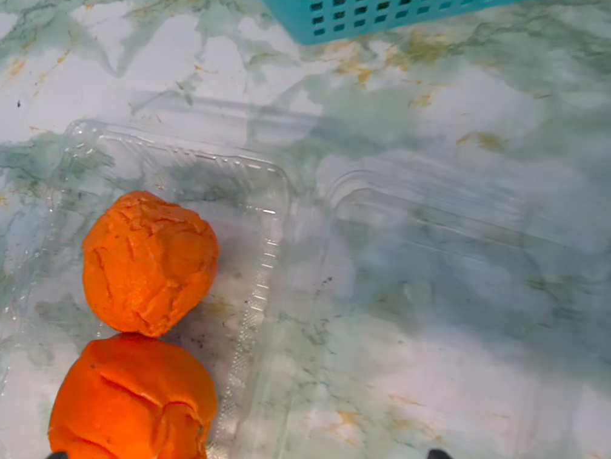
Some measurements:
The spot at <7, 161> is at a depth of 26 centimetres.
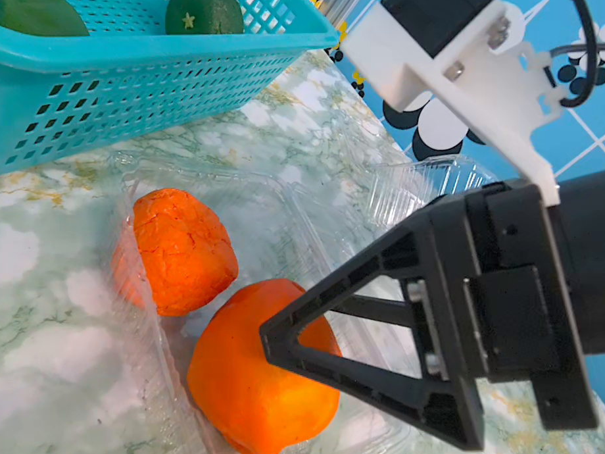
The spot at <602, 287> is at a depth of 15 centimetres.
